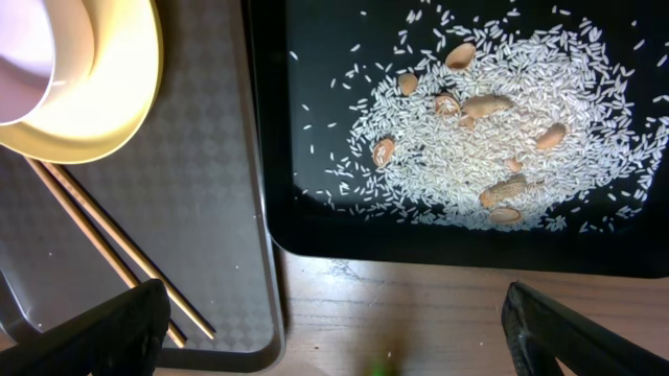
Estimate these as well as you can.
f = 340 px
**With respect to the gripper, is the white cup @ (36, 64) located on the left or on the right?
[1] right
[2] left**
[2] left

**Follow the gripper's pointing line: does it get within 48 millimetres of the black tray @ (321, 27)?
[1] No
[2] Yes**
[1] No

**how far do I still have to push forward to be even with the white cup @ (36, 64)
[1] 188 millimetres
[2] 1378 millimetres
[3] 710 millimetres
[4] 365 millimetres**
[1] 188 millimetres

**Need the vertical delta between the gripper's pointing axis and the white cup @ (36, 64) in end-effector coordinates.
[1] 50 millimetres down
[2] 50 millimetres up**
[2] 50 millimetres up

**Find the distance between the black tray @ (321, 27) and the camera.
[1] 146 millimetres
[2] 218 millimetres**
[2] 218 millimetres

